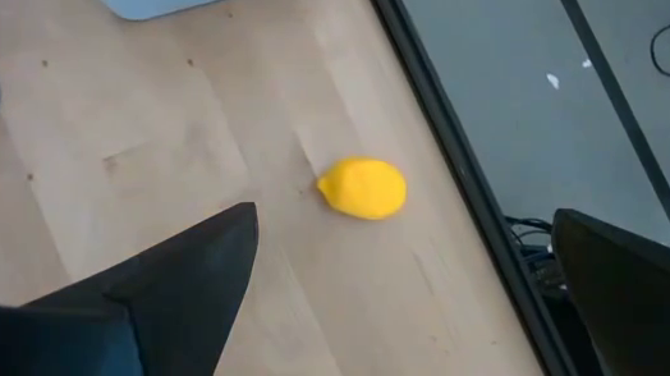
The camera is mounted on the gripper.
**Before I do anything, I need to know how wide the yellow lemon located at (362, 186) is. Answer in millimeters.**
44

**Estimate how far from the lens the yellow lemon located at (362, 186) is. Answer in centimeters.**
30.7

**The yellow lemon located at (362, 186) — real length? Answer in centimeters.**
6.5

